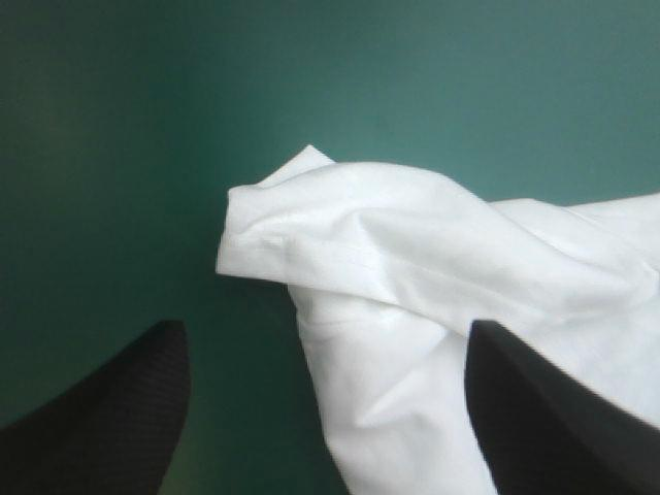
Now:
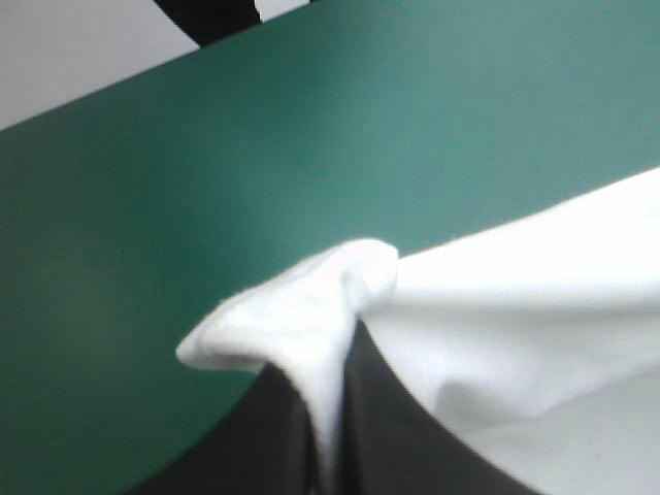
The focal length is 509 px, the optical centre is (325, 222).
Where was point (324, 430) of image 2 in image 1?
moved
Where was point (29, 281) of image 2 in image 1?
out of view
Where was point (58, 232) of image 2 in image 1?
out of view
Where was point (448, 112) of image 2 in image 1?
[641, 116]
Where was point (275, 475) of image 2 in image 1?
on the gripper
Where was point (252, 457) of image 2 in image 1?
on the gripper
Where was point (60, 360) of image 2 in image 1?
out of view
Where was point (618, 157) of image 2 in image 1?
out of view
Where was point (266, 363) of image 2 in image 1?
on the gripper
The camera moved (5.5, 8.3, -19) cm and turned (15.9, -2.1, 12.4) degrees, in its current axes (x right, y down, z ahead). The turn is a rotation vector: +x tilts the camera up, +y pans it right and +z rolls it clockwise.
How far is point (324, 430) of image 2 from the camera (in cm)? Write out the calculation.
Same point in image 1: it moved, so can't triangulate
Depth ≈ 8.7 cm
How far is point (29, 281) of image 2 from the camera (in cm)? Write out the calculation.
Same point in image 1: out of view, so can't triangulate
Depth ≈ 44.3 cm
